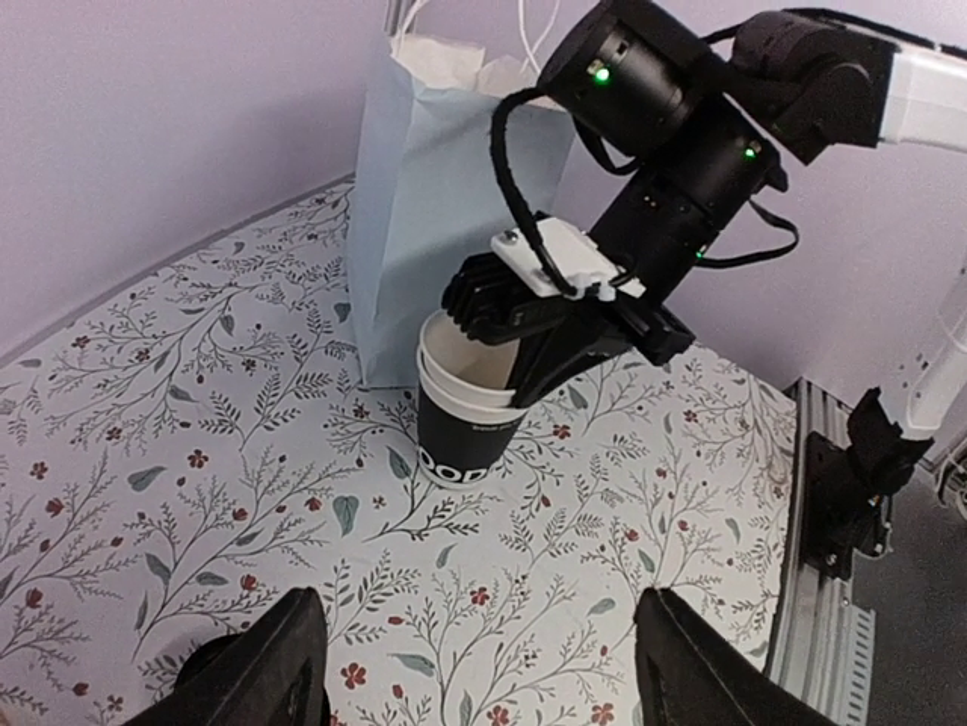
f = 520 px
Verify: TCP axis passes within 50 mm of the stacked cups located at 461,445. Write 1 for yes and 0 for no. 0
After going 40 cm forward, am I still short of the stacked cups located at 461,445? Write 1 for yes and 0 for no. 0
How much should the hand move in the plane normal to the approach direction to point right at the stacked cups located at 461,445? left: 14 mm and down: 124 mm
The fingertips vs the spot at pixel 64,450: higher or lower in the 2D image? lower
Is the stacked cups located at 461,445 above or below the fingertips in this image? above
